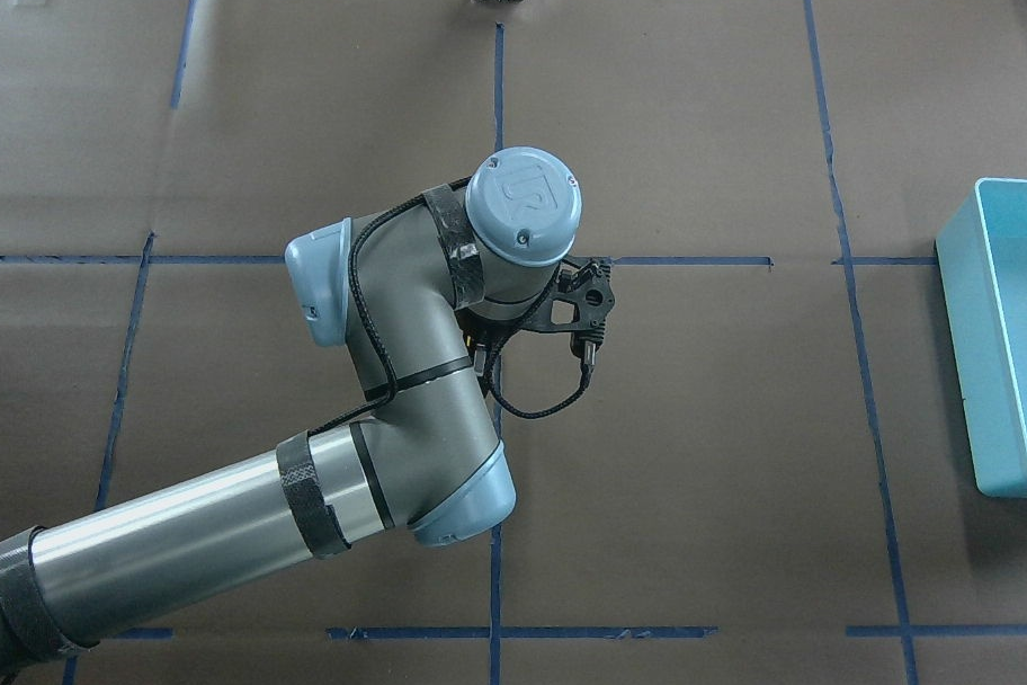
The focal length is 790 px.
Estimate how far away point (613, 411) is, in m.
0.835
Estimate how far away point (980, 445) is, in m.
0.801
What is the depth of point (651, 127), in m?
0.969
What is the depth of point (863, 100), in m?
0.979
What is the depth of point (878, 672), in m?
0.751
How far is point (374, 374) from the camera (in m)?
0.501
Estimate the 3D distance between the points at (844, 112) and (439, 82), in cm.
50.5
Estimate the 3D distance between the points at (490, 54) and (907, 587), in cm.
77.1
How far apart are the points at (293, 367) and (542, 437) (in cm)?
28.0
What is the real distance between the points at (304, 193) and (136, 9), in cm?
36.9
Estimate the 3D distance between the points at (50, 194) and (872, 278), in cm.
96.0
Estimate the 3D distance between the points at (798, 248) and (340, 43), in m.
0.626
